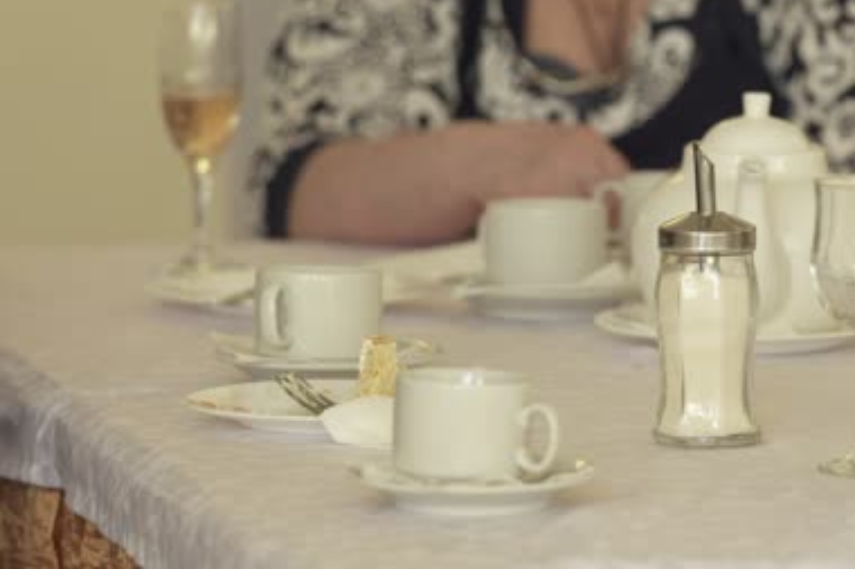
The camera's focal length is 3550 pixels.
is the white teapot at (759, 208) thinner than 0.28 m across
Yes

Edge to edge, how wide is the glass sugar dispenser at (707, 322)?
Approximately 0.05 m

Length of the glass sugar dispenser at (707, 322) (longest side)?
Approximately 0.17 m

